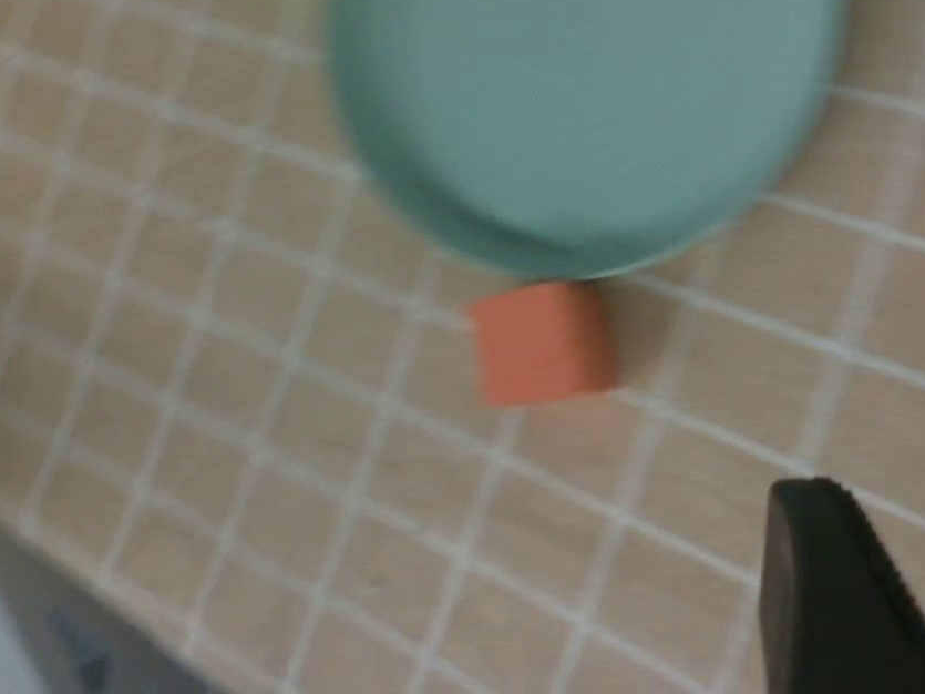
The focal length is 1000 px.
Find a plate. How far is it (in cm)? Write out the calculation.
Location: (586, 38)
Endpoints: (333, 87), (826, 87)
Size in pixels = 826 - 333 = 493 px
Real size ~ 17.9 cm
Distance = focal length * real size / size in pixels = 1000 * 17.9 / 493 = 36.3 cm
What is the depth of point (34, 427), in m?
0.448
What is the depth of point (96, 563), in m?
0.427
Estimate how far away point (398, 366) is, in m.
0.378
